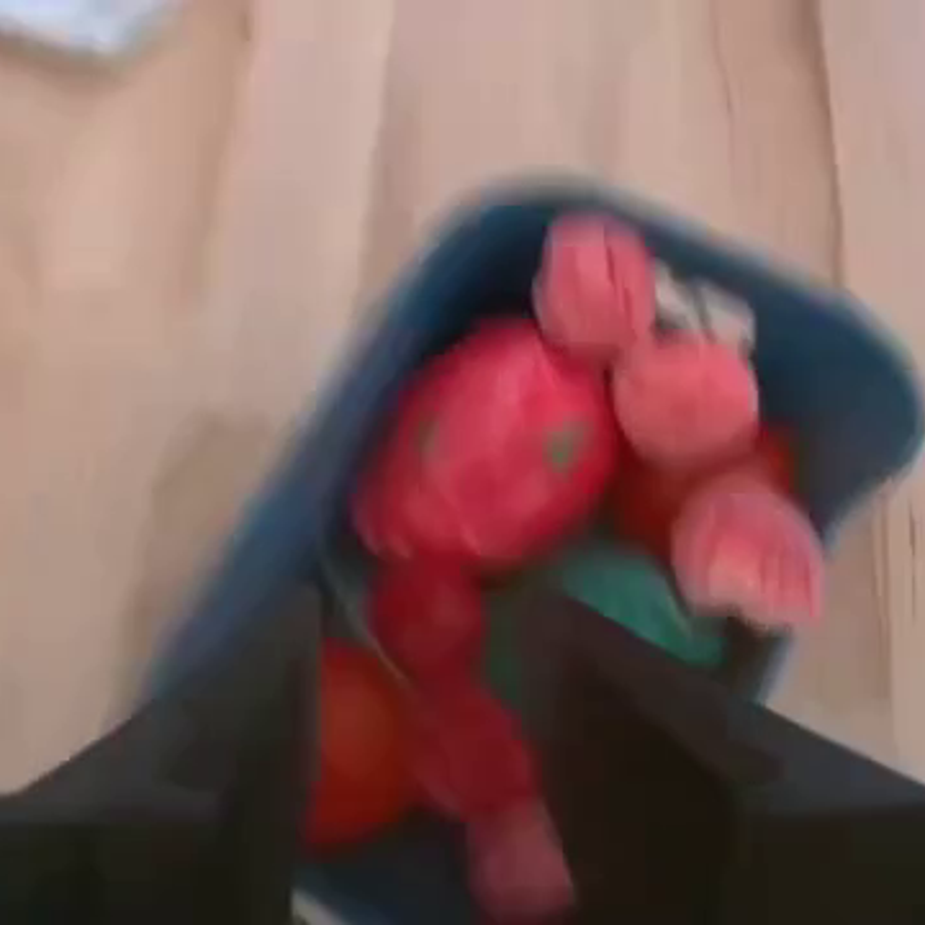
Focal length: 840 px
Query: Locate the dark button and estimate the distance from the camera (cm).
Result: No dark button visible.
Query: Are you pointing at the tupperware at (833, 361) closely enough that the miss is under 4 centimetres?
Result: Nope.
